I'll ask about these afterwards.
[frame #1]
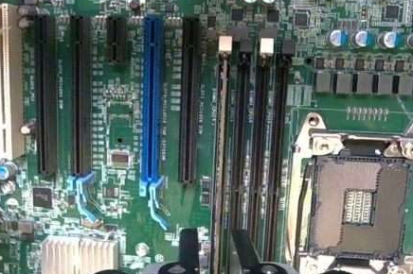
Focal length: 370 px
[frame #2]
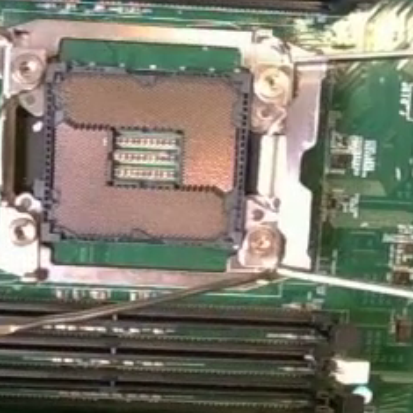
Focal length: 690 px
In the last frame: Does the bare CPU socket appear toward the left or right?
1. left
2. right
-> 1. left
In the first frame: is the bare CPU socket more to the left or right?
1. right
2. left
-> 1. right
